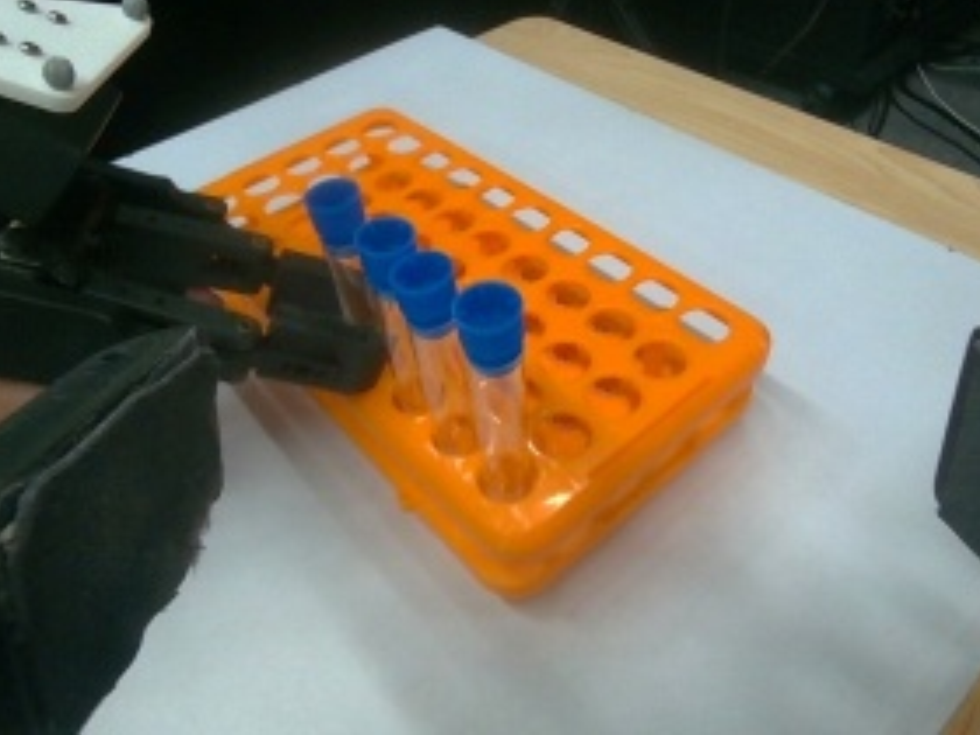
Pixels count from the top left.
Any idea how wide the blue cap at 488,306 is?
1.4 centimetres
Which of the two, the blue-capped test tube at 425,288 or the orange rack, is further from the camera?
[1] the orange rack [2] the blue-capped test tube
[1] the orange rack
Longest side of the blue cap at 488,306 — how long?
[1] 2.1 centimetres [2] 1.1 centimetres [3] 4.2 centimetres
[1] 2.1 centimetres
Calculate the distance from the orange rack at 645,355 to the blue cap at 488,306.
[1] 16.2 centimetres [2] 6.4 centimetres [3] 25.8 centimetres [4] 10.2 centimetres
[4] 10.2 centimetres
If I'm looking through this camera, how far away is the blue cap at 488,306?
[1] 36.2 centimetres [2] 17.4 centimetres [3] 25.1 centimetres
[2] 17.4 centimetres
